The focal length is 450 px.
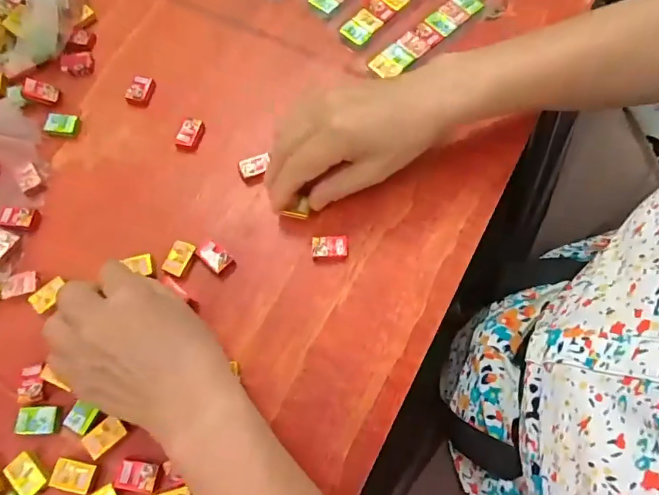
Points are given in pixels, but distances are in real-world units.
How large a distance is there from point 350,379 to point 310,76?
254 mm

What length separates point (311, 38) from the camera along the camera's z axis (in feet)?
1.315

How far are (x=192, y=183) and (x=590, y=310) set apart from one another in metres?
0.293

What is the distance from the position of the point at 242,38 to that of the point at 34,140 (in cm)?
19.4

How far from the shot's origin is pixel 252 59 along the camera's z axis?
1.318 ft

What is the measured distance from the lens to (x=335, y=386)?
1.003 ft

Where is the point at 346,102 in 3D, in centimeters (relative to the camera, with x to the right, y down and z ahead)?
(1.1, -9.1, 28.5)

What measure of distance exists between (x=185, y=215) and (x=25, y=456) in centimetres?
18.9

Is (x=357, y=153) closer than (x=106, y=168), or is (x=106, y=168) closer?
(x=357, y=153)

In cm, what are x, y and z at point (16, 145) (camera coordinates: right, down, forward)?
(-25.4, -8.3, 36.8)

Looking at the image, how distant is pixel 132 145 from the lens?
1.231 ft

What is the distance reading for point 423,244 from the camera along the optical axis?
33.9 centimetres

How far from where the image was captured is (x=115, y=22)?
411 millimetres

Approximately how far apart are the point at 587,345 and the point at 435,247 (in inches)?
4.92

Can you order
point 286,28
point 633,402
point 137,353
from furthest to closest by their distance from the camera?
point 286,28, point 137,353, point 633,402

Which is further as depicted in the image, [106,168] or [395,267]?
[106,168]

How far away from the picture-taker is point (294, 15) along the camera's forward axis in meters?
0.406

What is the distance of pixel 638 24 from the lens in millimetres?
285

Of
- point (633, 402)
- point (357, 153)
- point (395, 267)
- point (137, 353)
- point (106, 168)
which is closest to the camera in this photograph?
point (633, 402)

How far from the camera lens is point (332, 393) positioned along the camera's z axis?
0.304 metres

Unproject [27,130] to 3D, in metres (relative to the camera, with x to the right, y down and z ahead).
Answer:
(-0.247, -0.096, 0.370)

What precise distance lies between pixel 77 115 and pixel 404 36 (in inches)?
11.24

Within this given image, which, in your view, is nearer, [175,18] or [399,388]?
[399,388]
